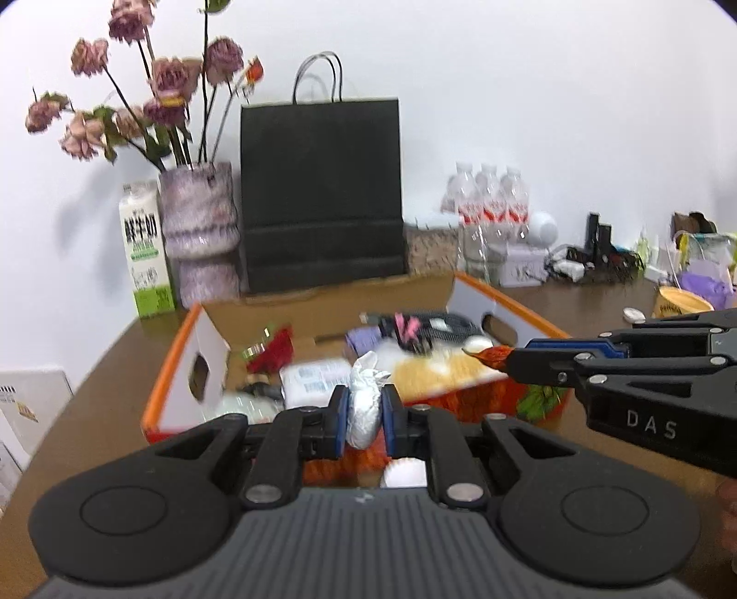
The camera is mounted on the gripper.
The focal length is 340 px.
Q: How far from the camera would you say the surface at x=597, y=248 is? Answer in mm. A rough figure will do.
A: Roughly 736 millimetres.
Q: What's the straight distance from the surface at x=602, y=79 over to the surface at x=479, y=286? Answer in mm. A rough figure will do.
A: Roughly 803 millimetres.
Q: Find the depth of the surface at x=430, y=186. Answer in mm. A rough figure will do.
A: Roughly 654 millimetres.
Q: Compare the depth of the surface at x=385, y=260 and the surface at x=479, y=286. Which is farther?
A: The surface at x=385, y=260.
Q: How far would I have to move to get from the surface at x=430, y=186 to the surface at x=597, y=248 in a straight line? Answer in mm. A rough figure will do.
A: Roughly 483 millimetres.
